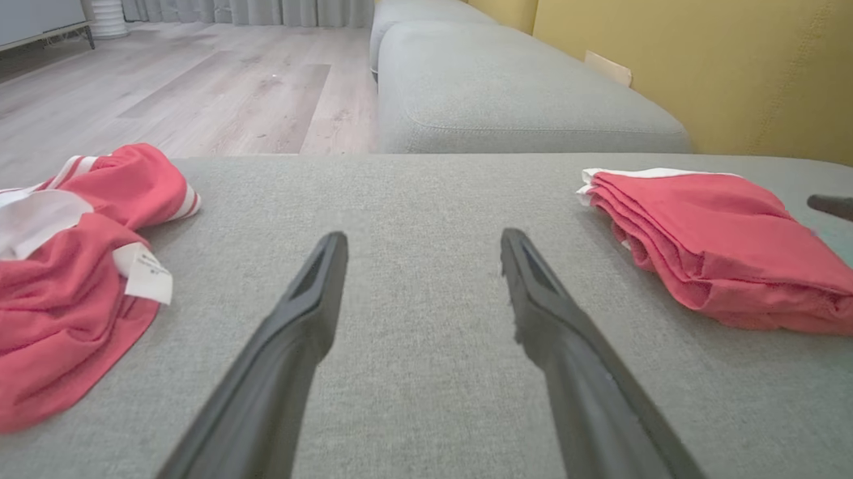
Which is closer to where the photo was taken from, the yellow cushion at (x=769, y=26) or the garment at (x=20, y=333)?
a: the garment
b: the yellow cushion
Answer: a
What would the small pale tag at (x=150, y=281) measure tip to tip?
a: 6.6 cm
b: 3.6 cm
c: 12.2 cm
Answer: b
